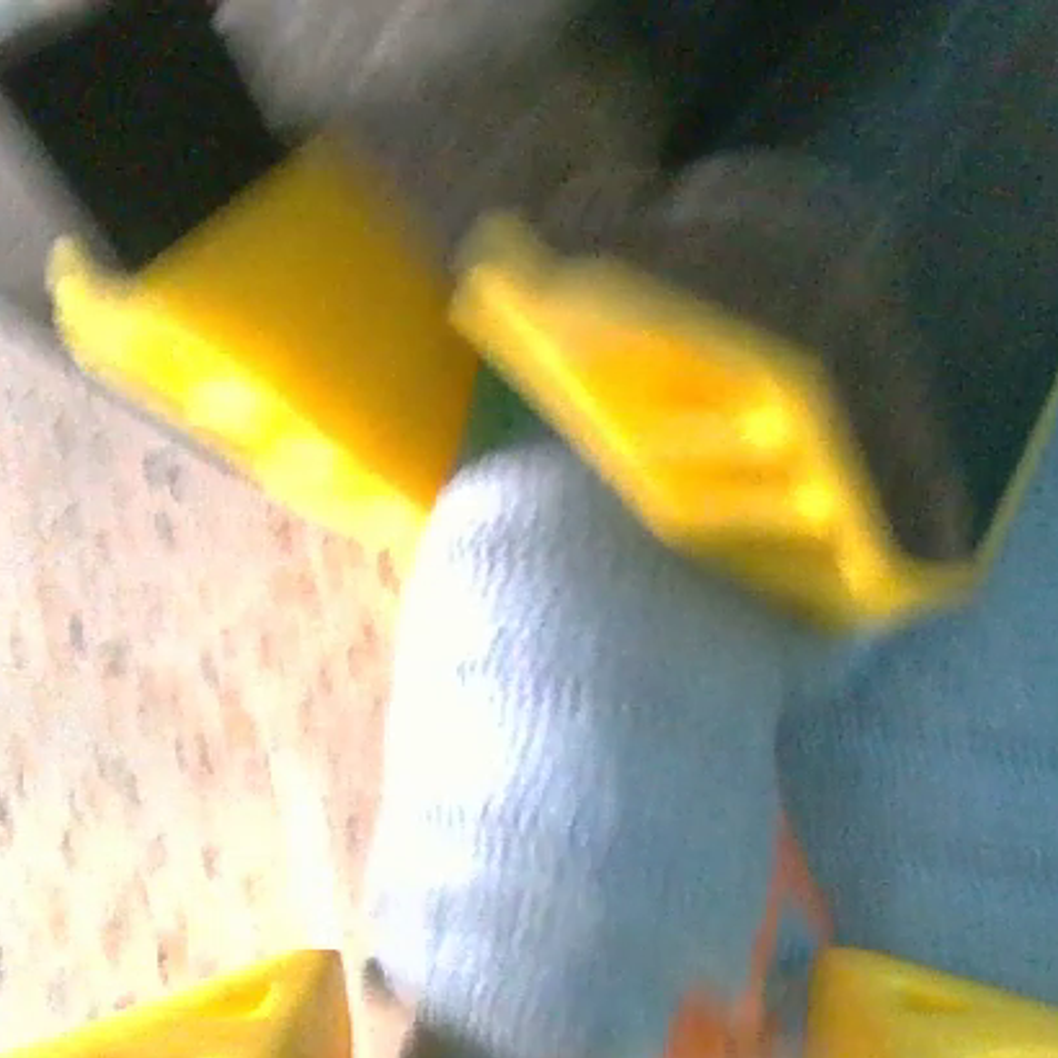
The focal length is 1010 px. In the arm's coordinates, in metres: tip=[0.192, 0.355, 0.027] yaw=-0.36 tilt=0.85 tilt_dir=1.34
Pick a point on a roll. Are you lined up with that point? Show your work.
Roll: pixel (589, 775)
Where the gripper would land if it went straight down: (578, 1004)
Offset right in the picture ≈ 0.005 m
Offset up in the picture ≈ 0.015 m
Picture right, in the arm's axes = (cos(yaw), sin(yaw)) = (cos(-0.36), sin(-0.36)) = (0.936, -0.352)
Picture up, in the arm's axes = (-sin(yaw), cos(yaw)) = (0.352, 0.936)
Move = offset right · picture right + offset up · picture up = 0.005 · (0.936, -0.352) + 0.015 · (0.352, 0.936) = (0.010, 0.012) m
New position = tip + move = (0.192, 0.355) + (0.010, 0.012) = (0.202, 0.367) m
Distance to move = √(0.010² + 0.012²) = 0.016 m
Lined up (within 0.02 m)? 0.016 < 0.02, so yes
